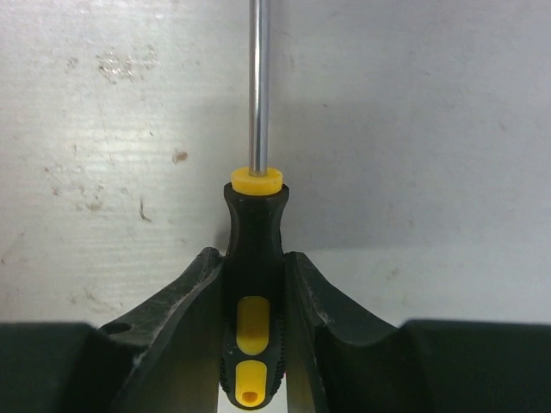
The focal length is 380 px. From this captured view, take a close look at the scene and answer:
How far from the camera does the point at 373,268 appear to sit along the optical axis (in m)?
0.168

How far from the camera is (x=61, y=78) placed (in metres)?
0.116

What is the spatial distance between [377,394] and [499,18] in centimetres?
12.6

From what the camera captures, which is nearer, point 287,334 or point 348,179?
point 287,334

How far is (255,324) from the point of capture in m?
0.125

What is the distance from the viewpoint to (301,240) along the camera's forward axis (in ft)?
0.515

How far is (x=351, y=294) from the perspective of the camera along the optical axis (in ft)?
0.575

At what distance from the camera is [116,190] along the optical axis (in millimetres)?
138

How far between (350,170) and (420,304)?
8.4 cm

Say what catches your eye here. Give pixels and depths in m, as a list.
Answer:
- screwdriver (254, 241): 0.118 m

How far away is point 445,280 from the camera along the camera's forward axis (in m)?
0.176

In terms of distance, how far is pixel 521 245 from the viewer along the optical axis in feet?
0.553

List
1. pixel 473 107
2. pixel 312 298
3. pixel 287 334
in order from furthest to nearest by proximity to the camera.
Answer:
pixel 473 107 > pixel 287 334 > pixel 312 298

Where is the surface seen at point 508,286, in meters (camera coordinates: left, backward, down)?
(-0.111, -0.181, 0.039)

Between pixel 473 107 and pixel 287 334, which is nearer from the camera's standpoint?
pixel 287 334

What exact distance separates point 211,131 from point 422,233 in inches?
3.84

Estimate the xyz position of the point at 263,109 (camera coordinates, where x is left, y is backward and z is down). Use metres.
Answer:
(0.004, -0.120, -0.031)

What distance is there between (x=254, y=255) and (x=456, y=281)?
110 millimetres
